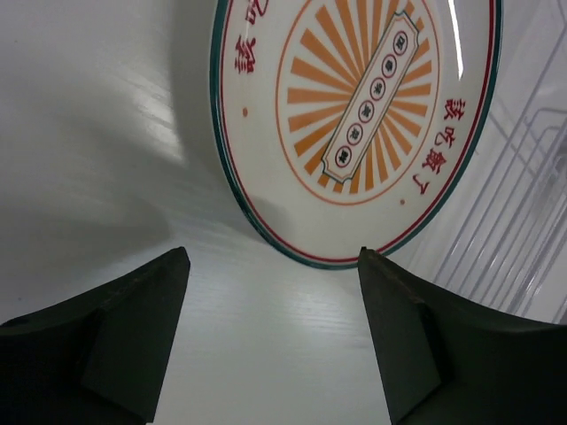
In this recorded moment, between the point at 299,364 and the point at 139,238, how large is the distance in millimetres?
153

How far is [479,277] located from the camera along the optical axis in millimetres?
384

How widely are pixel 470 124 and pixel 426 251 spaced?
11.2 centimetres

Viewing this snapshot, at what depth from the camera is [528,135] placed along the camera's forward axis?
336 mm

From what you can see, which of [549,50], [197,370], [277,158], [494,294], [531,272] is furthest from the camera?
[531,272]

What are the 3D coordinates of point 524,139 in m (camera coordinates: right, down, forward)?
(0.230, -0.071, 0.333)

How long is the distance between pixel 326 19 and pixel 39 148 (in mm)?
131

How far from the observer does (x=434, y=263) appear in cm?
31.1

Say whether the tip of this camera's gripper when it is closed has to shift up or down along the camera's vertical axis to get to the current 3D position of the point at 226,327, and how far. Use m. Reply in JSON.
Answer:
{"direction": "down", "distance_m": 0.045}

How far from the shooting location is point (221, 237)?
17.2cm

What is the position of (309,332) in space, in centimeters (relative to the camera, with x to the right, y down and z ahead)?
(1.6, 8.2, 23.8)

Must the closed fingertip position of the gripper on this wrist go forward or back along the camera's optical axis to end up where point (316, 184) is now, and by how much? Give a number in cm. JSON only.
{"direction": "forward", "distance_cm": 4.1}

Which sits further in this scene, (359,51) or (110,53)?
(359,51)

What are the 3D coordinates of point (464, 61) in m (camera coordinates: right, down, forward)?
(0.113, -0.096, 0.218)

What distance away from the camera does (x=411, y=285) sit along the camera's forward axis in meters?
0.098

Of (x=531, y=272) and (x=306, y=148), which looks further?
(x=531, y=272)

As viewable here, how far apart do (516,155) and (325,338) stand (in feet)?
0.850

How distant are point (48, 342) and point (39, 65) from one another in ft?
0.306

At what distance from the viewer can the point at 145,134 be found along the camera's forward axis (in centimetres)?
13.5

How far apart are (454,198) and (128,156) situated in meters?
0.259

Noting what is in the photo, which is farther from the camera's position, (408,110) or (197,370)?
(408,110)

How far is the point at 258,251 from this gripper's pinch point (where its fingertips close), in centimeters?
4.0

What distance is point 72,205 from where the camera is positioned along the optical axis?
0.423 ft

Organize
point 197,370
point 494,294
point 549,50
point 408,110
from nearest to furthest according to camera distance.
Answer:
point 197,370 < point 408,110 < point 549,50 < point 494,294

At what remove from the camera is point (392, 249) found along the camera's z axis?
0.226 metres

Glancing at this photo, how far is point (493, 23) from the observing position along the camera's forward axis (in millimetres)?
208

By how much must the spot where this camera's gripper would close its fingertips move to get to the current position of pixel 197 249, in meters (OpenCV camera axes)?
(-0.036, -0.001, 0.017)
